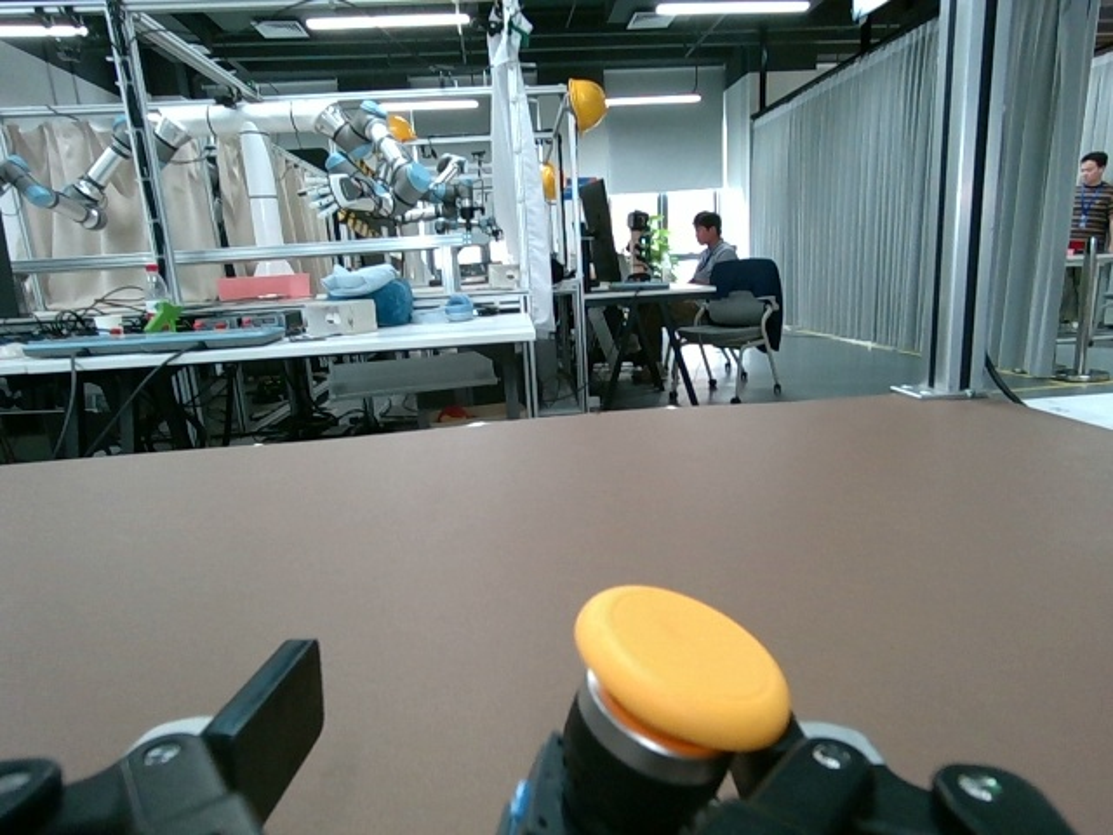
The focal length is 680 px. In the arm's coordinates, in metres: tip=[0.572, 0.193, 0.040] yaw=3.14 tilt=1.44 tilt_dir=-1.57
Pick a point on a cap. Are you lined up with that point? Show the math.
Cap: at (680, 667)
Going straight down, the gripper lands at: (531, 834)
Offset right in the image ~ 0.032 m
Offset up in the image ~ -0.041 m (measured in the arm's xy plane; from this camera angle, the point appears above the landing spot)
Image right, in the arm's axes = (cos(yaw), sin(yaw)) = (cos(3.14), sin(3.14)) = (-1.000, 0.002)
Image up, in the arm's axes = (-sin(yaw), cos(yaw)) = (-0.002, -1.000)
Move = offset right * image right + offset up * image up = 0.032 * (-1.000, 0.002) + (-0.041) * (-0.002, -1.000) = (-0.032, 0.041) m
Target = tip + move = (0.572, 0.193) + (-0.032, 0.041) = (0.540, 0.234) m
Distance to move = sqrt((-0.032)**2 + 0.041**2) = 0.052 m
Lined up (within 0.02 m)? 0.052 >= 0.02, so no
